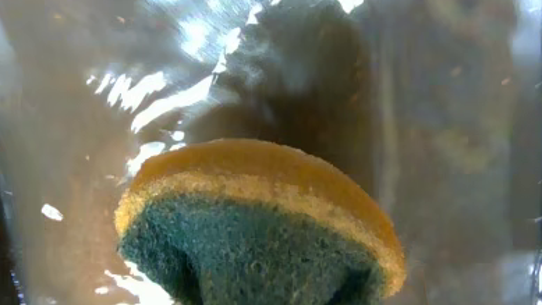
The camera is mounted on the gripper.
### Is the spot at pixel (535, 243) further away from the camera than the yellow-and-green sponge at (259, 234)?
yes

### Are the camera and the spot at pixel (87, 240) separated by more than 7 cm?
yes

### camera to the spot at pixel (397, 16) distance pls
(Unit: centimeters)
13.1 cm

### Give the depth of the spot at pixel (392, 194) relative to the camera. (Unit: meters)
0.143 m

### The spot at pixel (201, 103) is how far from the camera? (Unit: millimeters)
137 mm

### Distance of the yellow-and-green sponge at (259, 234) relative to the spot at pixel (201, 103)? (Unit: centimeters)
7.1 cm

